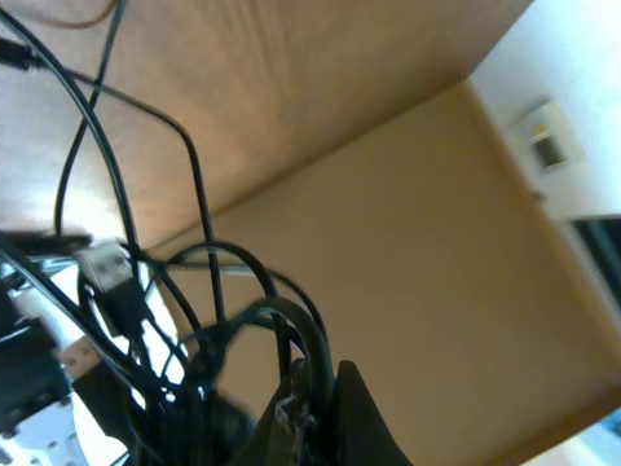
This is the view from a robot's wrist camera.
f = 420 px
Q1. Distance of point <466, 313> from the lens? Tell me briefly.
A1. Around 909 millimeters.

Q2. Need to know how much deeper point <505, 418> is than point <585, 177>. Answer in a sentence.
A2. That's about 183 millimeters.

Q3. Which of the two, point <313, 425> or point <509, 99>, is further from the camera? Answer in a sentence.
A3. The farther one is point <509, 99>.

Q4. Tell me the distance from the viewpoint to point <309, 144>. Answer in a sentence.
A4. It's roughly 752 millimeters from the lens.

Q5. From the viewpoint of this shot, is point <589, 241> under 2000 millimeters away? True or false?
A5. True

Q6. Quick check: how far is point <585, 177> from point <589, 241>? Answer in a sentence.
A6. That's roughly 251 millimeters.

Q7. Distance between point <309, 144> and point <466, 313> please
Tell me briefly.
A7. approx 507 millimeters

